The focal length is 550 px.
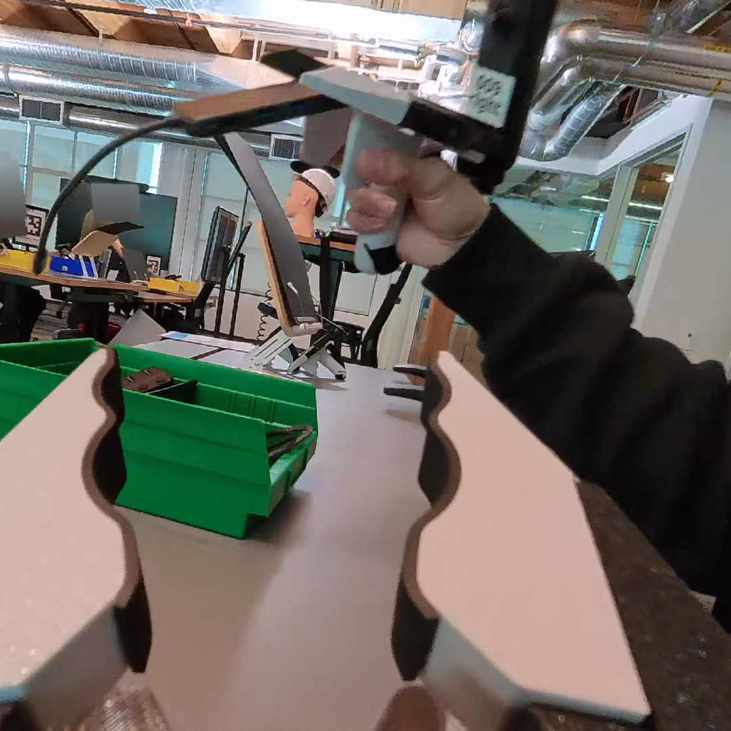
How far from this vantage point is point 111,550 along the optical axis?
0.07 m

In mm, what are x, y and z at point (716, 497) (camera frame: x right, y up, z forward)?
(218, -89, 389)

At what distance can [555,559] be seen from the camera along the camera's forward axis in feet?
0.27

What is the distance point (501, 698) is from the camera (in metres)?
0.06

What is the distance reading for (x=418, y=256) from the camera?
422 mm

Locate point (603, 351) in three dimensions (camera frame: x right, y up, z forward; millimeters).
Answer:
(153, 5, 403)

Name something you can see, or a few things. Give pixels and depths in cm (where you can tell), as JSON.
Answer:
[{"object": "dark sleeve", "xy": [683, 462], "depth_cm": 39.1}, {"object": "green bin", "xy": [202, 455], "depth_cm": 40.0}, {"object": "braided cable", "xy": [287, 441]}, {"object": "hub", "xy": [245, 113], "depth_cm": 30.1}]

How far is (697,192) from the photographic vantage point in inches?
155.01

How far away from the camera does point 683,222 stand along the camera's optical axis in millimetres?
3953

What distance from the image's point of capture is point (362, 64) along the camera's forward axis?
5271 mm

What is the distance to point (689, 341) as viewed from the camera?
401.4 centimetres
